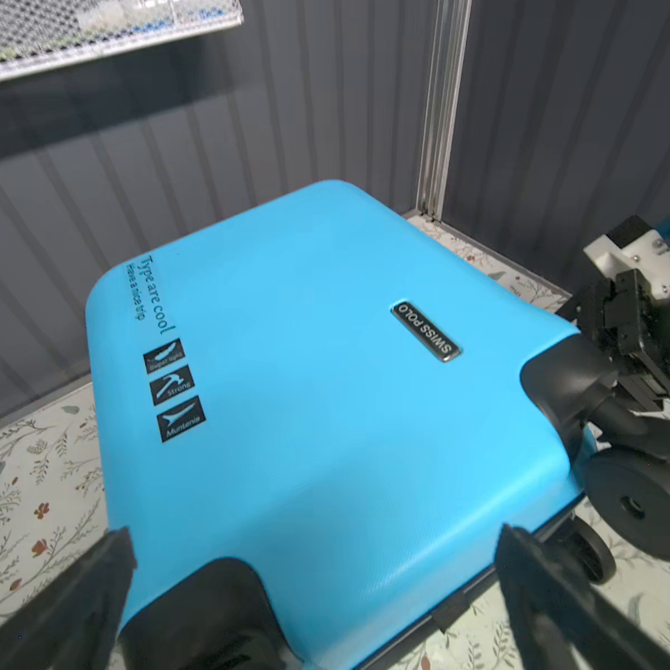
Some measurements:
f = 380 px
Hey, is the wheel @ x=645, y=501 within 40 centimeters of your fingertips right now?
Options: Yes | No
Yes
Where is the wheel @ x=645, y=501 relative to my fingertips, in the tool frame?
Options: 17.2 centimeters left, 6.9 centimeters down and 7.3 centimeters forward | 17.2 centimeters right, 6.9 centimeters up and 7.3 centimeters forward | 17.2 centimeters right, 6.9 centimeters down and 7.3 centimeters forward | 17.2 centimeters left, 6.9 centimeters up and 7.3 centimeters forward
17.2 centimeters right, 6.9 centimeters down and 7.3 centimeters forward
